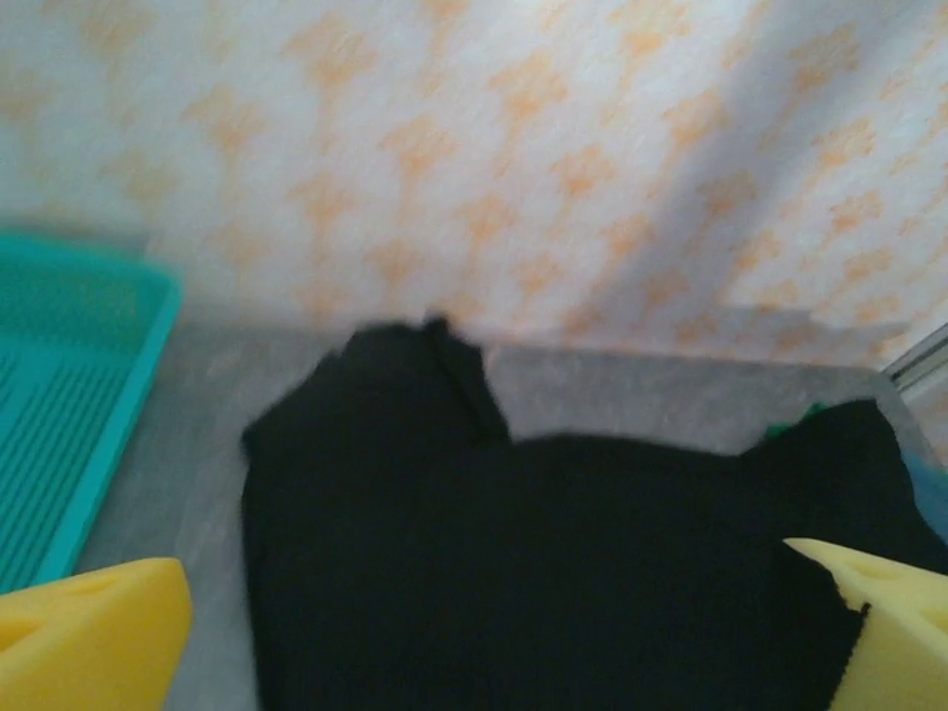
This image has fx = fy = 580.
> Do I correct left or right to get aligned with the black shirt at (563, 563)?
Right
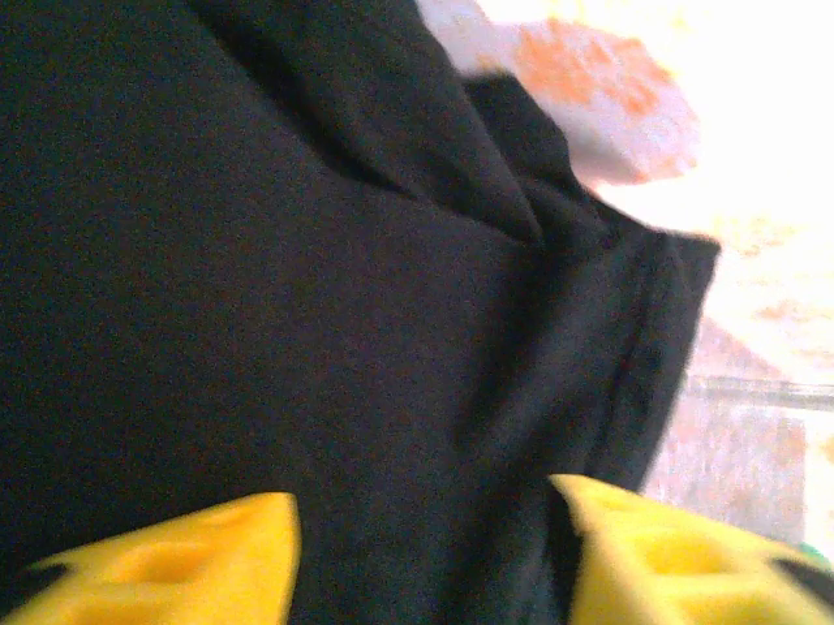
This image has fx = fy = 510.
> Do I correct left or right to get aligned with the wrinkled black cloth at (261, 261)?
Left
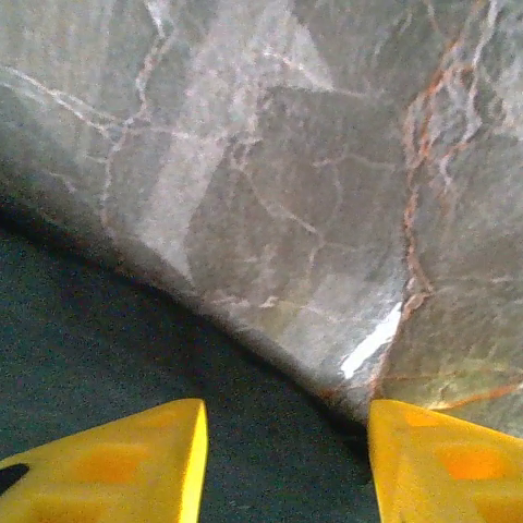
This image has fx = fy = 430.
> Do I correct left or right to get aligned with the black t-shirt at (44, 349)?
Left
